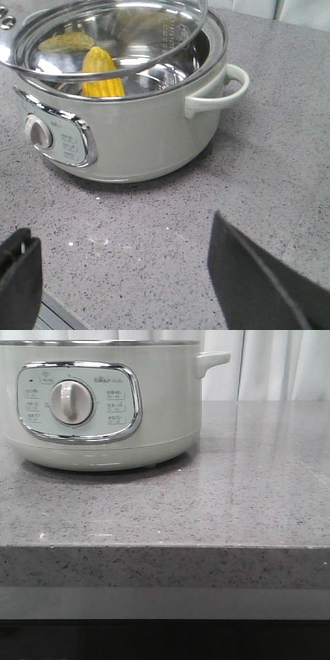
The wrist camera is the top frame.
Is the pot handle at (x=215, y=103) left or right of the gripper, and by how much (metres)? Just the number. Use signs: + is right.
+0.085
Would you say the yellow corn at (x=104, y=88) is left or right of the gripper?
left
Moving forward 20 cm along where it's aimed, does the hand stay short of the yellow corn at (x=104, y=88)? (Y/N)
Y.
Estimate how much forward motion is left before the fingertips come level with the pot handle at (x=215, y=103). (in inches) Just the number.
8.1
